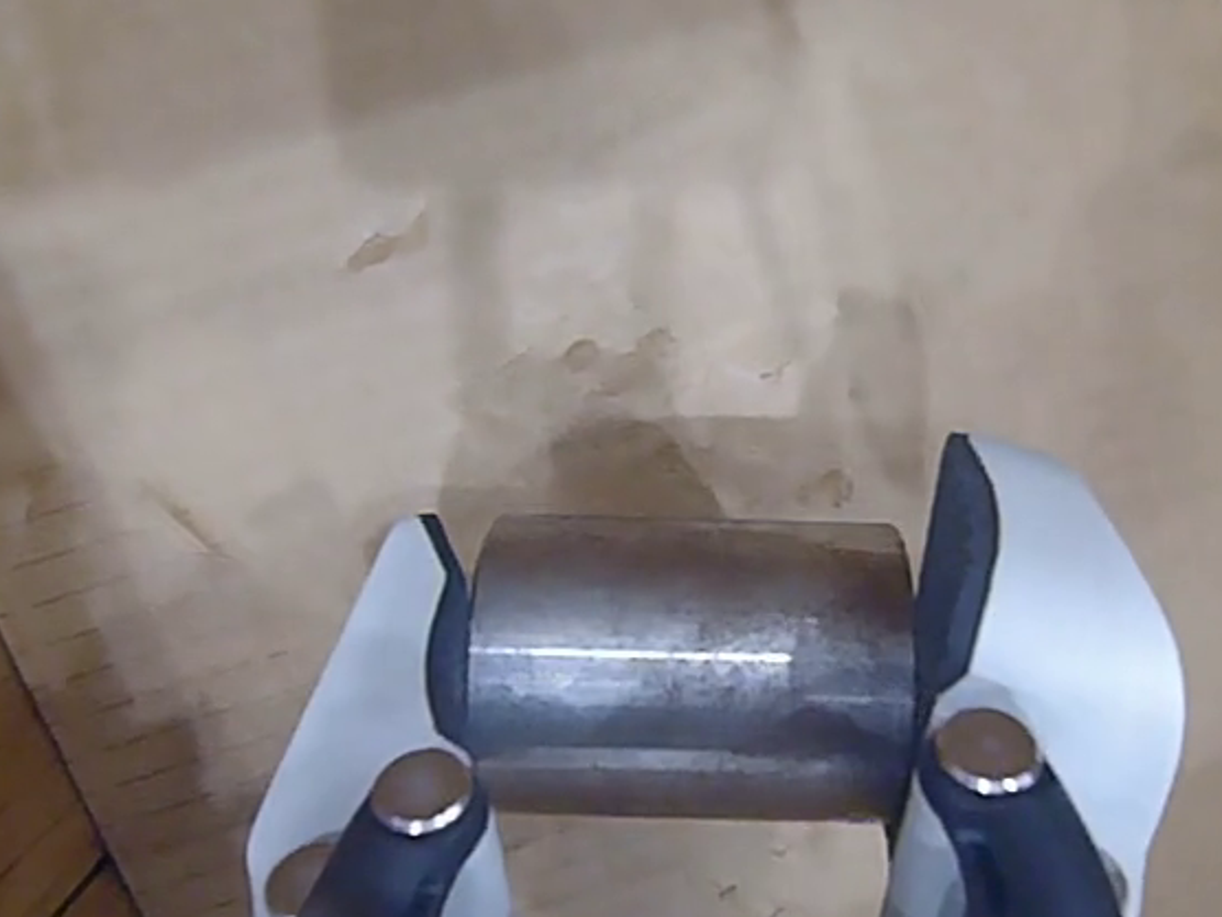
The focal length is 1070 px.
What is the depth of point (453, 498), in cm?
17.3
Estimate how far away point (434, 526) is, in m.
0.117
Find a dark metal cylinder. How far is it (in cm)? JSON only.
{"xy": [680, 667], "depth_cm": 11.1}
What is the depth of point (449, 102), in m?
0.159
